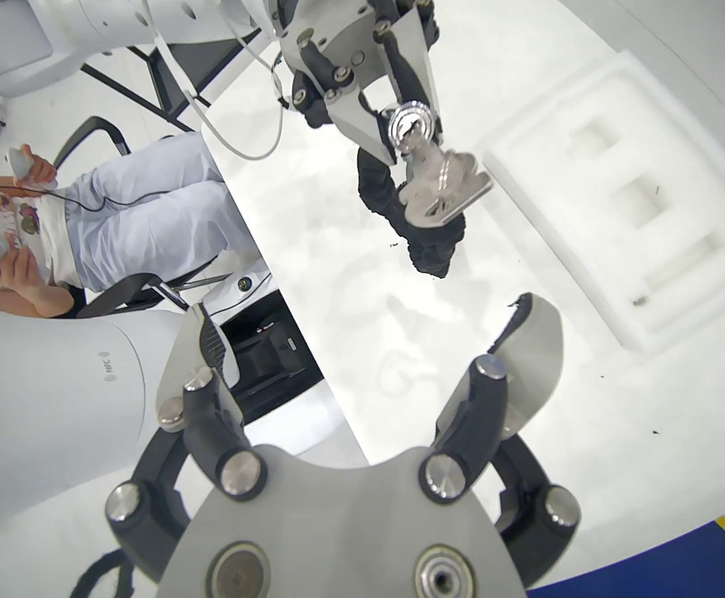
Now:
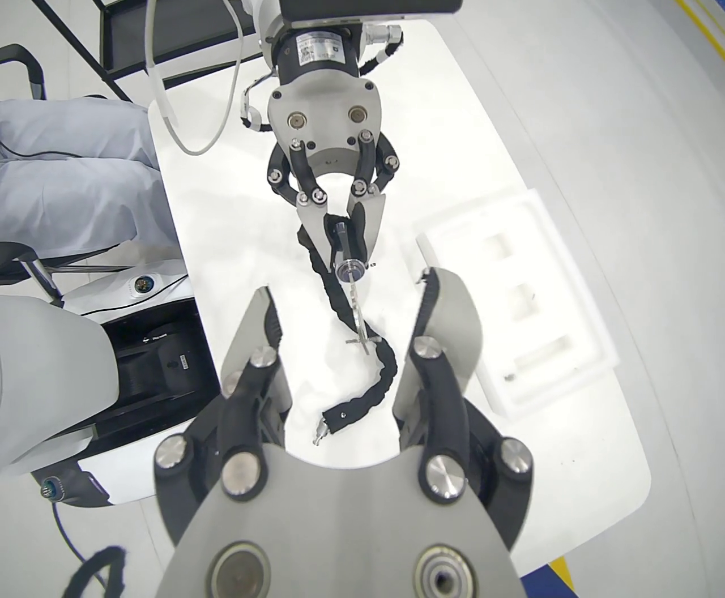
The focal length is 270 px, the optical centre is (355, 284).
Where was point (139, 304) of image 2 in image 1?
[245, 301]
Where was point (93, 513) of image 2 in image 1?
hidden
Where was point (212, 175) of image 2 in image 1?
[264, 168]
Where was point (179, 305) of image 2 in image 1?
[276, 296]
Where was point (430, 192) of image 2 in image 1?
[488, 101]
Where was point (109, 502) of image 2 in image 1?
hidden
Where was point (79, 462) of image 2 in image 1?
hidden
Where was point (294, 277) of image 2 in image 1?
[358, 242]
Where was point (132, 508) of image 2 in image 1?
hidden
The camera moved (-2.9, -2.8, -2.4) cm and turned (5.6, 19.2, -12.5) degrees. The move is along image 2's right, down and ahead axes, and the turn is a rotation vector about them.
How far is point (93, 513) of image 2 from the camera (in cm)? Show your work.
Match in image 1: hidden, so can't triangulate
Depth ≈ 87.6 cm
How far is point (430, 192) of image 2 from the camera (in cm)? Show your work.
Match in image 1: (488, 101)
Lens distortion: too large to triangulate
Depth ≈ 47.0 cm
